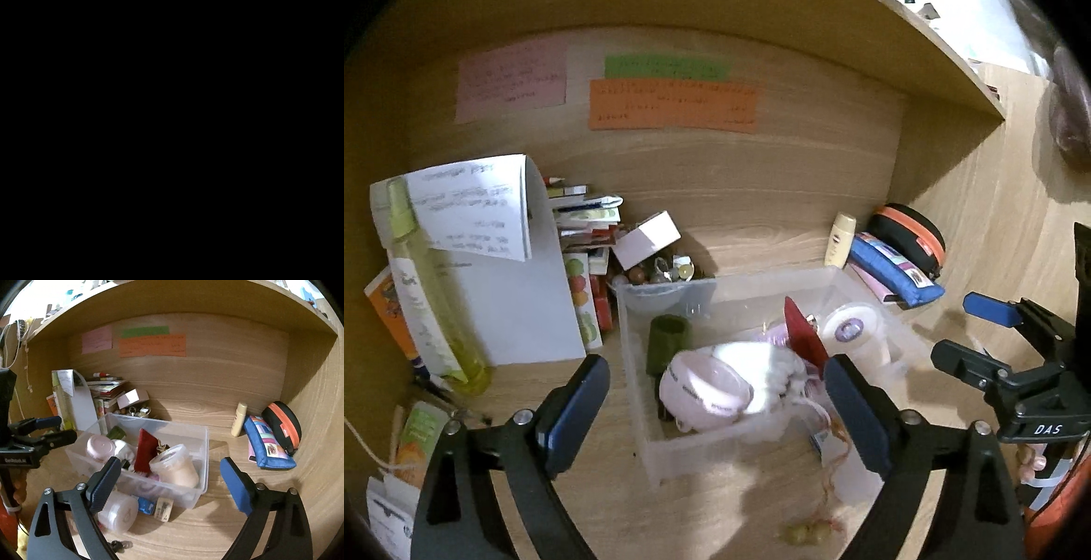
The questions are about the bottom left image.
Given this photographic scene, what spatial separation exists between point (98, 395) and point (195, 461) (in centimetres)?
30.7

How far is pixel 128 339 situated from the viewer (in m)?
0.335

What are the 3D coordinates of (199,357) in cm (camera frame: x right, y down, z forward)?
(8.3, -18.0, 32.9)

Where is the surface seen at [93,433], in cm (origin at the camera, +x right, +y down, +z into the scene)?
(-17.8, 2.4, 27.2)

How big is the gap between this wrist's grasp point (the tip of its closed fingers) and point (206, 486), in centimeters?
7.2

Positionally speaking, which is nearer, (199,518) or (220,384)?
(199,518)

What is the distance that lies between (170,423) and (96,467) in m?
0.178

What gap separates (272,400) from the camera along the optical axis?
32.6 cm

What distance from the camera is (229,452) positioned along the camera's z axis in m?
0.315

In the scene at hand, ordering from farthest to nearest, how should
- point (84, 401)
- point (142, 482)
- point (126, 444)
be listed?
point (84, 401) > point (126, 444) > point (142, 482)

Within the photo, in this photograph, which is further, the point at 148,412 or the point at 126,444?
the point at 148,412

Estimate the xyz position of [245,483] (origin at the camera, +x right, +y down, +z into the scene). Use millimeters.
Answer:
(49, 39, 69)

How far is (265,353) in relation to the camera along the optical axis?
0.267m

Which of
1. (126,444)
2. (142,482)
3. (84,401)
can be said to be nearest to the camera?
(142,482)

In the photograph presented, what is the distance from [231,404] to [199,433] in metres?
0.167

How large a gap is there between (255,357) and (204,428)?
259mm

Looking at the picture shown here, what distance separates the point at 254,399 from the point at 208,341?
21.9 cm

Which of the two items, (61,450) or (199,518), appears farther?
(61,450)

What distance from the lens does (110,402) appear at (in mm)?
349

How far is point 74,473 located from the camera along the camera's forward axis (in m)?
0.238

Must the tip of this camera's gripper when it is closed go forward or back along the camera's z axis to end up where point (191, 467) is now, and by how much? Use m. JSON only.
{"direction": "forward", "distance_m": 0.071}

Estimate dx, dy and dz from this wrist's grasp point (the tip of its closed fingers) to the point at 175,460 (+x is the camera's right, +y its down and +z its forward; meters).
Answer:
(0.006, 0.016, 0.052)

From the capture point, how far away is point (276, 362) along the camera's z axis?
0.875 ft

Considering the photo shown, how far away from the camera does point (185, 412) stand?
42.0 cm

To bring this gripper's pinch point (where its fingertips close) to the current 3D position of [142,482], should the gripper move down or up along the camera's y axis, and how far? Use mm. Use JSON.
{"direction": "down", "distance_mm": 45}

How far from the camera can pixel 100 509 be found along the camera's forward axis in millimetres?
62

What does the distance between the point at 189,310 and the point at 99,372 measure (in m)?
0.358
